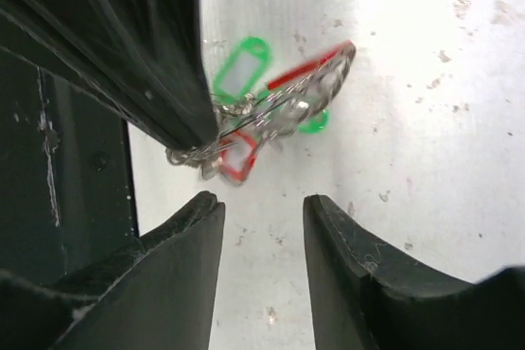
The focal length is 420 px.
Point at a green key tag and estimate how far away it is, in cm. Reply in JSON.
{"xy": [243, 70], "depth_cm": 28.1}
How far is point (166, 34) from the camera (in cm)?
12.5
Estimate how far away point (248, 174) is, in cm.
29.2
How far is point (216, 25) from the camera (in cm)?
28.0
